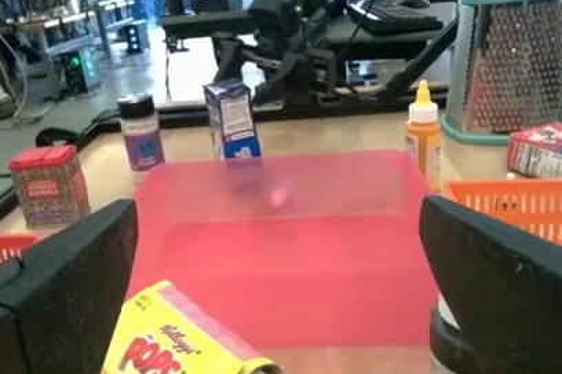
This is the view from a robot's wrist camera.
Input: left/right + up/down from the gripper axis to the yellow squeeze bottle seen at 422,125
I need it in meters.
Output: right: 0.176, down: 0.088
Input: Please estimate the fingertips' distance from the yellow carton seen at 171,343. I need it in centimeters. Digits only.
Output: 7.5
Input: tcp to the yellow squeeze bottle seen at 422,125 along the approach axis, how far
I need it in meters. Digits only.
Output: 0.327
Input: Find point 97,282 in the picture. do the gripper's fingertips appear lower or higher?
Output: higher
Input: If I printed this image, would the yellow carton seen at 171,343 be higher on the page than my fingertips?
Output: no
